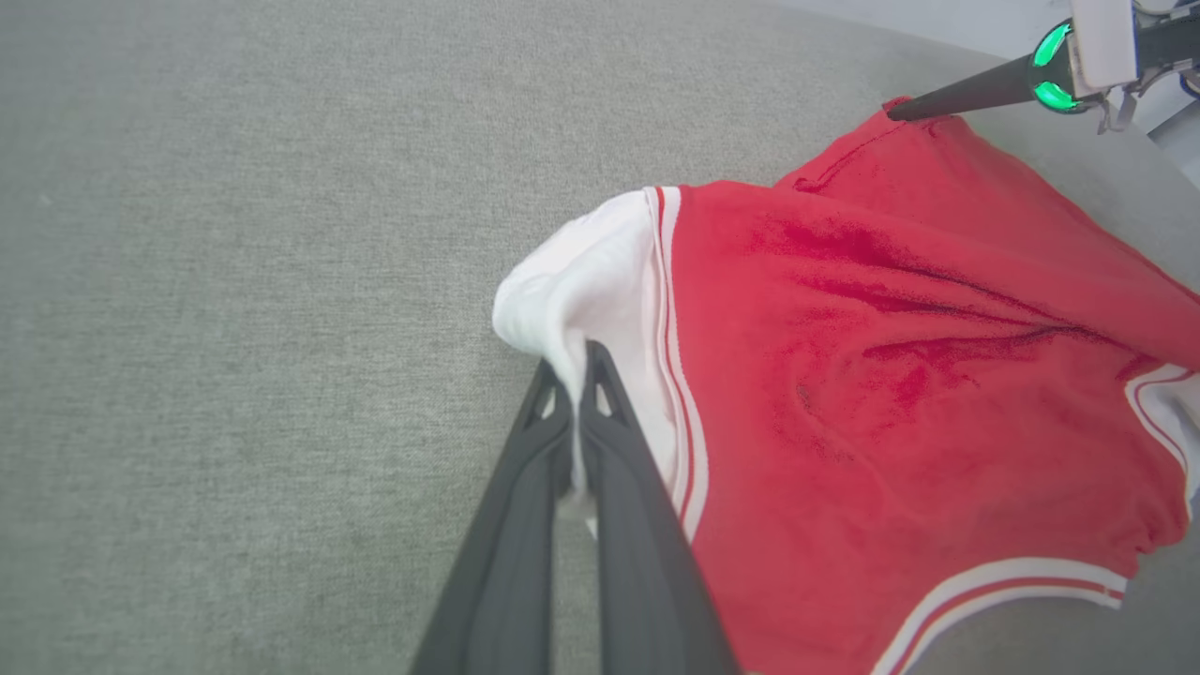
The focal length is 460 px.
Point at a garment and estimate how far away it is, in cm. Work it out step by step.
Location: (906, 352)
Endpoints: (801, 168), (947, 626)
Size in pixels = sqrt((947 - 801)^2 + (626 - 168)^2) = 481 px
True size ≈ 21.9 cm
Distance from the camera = focal length * true size / size in pixels = 460 * 21.9 / 481 = 20.9 cm
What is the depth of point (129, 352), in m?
0.15
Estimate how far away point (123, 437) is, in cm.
13.5
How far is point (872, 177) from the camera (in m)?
0.27
